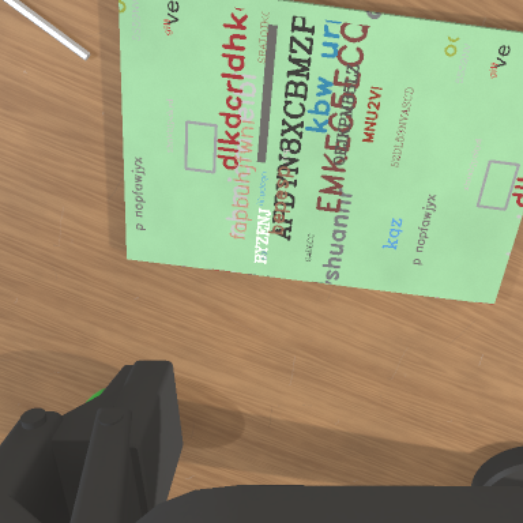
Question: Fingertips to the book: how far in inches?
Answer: roughly 9.1 inches

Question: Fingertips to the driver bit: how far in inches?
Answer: roughly 11.6 inches

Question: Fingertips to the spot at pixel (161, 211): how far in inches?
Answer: roughly 10.3 inches

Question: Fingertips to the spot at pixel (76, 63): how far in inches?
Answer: roughly 11.4 inches

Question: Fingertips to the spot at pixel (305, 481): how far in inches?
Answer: roughly 15.1 inches

